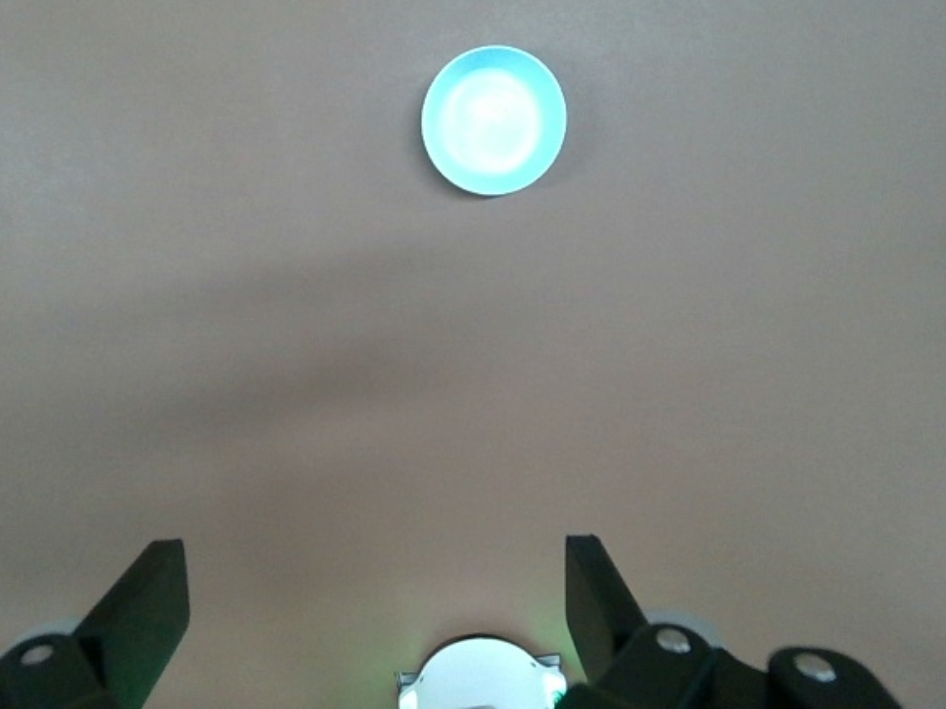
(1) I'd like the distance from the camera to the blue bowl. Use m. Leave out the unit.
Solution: 0.56
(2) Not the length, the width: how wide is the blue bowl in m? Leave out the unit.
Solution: 0.12
